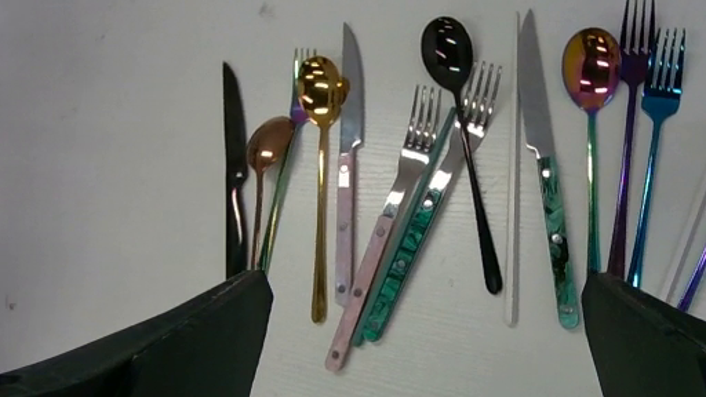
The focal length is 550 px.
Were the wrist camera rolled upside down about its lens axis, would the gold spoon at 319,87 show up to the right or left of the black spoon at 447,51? right
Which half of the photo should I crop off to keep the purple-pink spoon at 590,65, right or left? left
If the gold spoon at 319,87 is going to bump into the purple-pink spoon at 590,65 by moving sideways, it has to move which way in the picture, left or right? right
